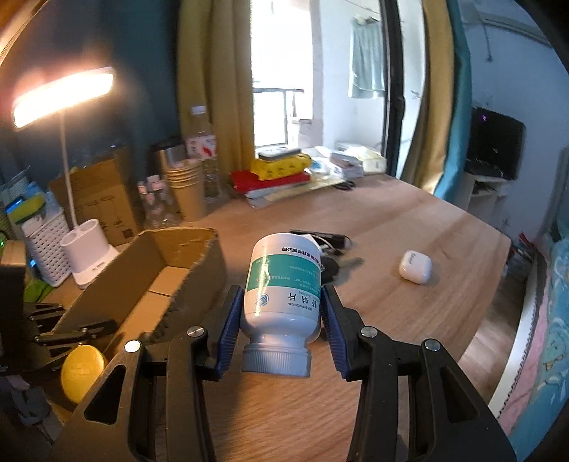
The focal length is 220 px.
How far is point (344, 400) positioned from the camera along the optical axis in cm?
14.3

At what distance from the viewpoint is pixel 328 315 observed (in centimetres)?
9.6

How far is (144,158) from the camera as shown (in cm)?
40.2

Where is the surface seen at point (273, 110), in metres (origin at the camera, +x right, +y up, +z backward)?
(-0.077, 1.273, -2.043)

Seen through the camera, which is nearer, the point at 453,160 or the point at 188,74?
the point at 188,74

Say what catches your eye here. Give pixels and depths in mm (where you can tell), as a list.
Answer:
- dark TV [496,142]
- tall window [281,89]
- dark teal wall [142,53]
- lit desk lamp [64,92]
- teal curtain [459,107]
- wooden bench [409,220]: 377 mm

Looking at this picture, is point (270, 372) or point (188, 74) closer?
point (270, 372)

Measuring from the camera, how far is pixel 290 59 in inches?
68.47

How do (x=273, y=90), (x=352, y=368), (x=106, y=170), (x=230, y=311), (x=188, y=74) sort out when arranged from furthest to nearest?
(x=273, y=90), (x=188, y=74), (x=106, y=170), (x=230, y=311), (x=352, y=368)

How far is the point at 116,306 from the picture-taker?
0.20m

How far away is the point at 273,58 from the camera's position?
5.619 ft

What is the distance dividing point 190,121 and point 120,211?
0.797ft

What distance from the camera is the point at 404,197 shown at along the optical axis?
463 mm

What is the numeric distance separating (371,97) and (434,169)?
102.9 cm

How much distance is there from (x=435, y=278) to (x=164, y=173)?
0.52 metres

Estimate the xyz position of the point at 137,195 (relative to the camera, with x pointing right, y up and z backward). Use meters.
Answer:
(-0.316, 0.081, -0.406)

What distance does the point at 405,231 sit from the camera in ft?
1.14

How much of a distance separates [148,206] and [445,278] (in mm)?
506
